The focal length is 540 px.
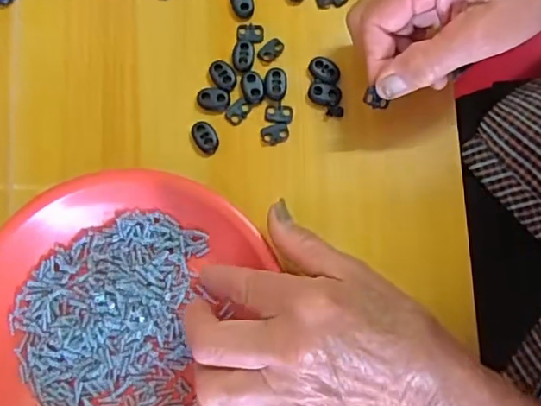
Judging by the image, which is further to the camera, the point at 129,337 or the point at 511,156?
the point at 511,156

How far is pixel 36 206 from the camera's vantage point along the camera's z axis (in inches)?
12.75

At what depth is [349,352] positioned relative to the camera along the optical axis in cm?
26.8

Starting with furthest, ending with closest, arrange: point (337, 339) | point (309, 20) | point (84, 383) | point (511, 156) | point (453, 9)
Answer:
point (511, 156), point (309, 20), point (84, 383), point (453, 9), point (337, 339)

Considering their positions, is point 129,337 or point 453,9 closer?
point 453,9

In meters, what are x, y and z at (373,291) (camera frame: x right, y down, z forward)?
(0.053, 0.046, 0.285)

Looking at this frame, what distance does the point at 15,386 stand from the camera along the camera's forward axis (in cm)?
32.6

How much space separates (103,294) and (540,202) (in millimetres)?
319

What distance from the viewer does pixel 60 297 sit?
334 millimetres

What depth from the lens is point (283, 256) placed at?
30.7 centimetres

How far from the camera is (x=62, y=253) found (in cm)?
33.9

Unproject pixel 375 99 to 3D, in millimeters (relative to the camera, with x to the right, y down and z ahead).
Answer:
(62, -61, 321)

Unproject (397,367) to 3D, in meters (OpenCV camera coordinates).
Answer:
(0.063, 0.081, 0.271)

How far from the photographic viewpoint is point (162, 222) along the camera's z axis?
340 mm

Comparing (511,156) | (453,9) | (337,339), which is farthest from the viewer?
(511,156)

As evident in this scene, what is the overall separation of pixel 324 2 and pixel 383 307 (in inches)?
8.45

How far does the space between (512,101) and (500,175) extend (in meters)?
0.062

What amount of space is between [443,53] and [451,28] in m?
0.015

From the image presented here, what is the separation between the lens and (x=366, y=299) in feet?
0.912

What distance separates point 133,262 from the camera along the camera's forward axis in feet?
1.109

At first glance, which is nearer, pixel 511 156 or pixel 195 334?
pixel 195 334

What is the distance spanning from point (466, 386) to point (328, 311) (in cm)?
7.8

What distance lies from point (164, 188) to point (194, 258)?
0.163ft
